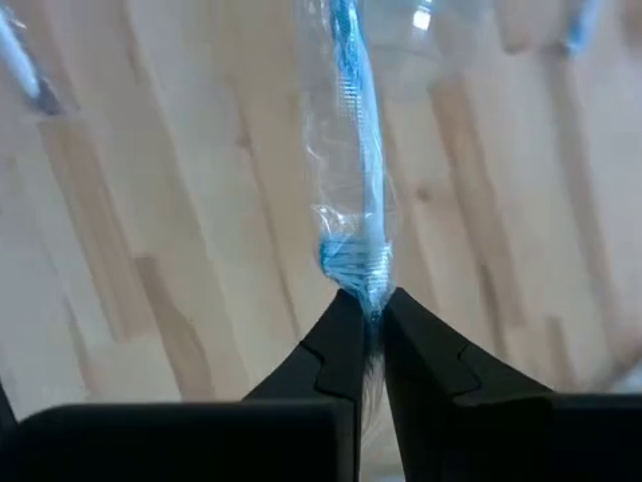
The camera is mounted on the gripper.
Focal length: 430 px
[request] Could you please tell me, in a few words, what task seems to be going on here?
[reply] Picking up a wrapped toothbrush
[request] If I'm looking through this camera, how far away is the surface at 412,134 (cm)? No need to be exact. Number only.
[reply] 28
[request] the depth at the wrapped toothbrush located at 351,147 (cm)? No need to be exact. Number only.
[reply] 11
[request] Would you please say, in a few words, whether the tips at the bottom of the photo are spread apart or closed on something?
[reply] Closed on something
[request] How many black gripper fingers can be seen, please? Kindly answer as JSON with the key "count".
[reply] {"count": 2}
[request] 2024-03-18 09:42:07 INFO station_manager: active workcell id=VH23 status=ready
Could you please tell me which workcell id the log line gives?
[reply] The workcell id in the log line is VH23.
[request] need distance the surface at 98,42 to the wrapped toothbrush located at 351,147
Answer in cm. No need to be exact. Number only.
[reply] 22
